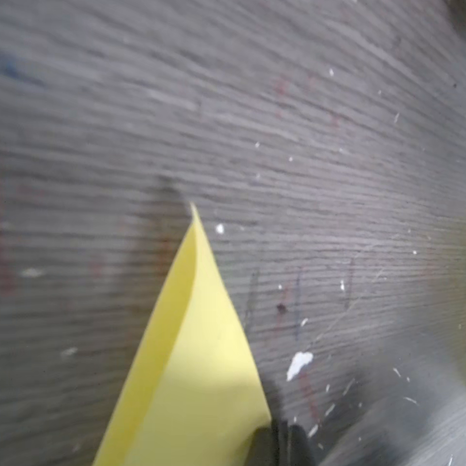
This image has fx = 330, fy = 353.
Query: relative position of the yellow paper seen at 181,384 wrt fingertips in gripper coords
[cm]
Result: 1.9 left, 3.5 up and 1.0 back
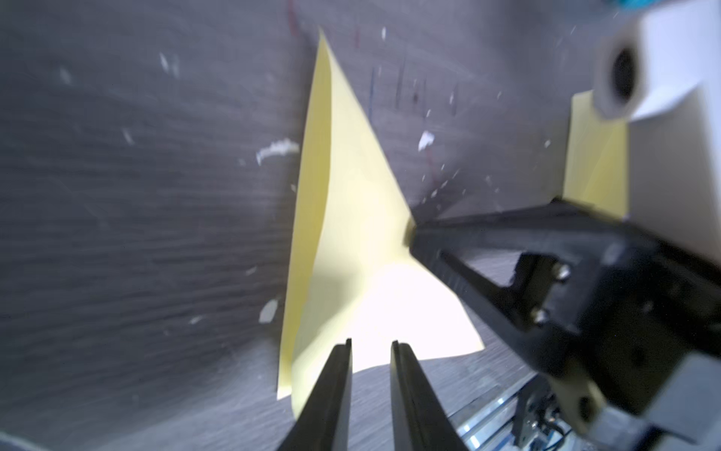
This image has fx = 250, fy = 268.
Query: relative position of the yellow paper seen at 352,218 wrt fingertips in gripper coords
[cm]
Result: 0.6 left, 3.7 up and 3.9 forward
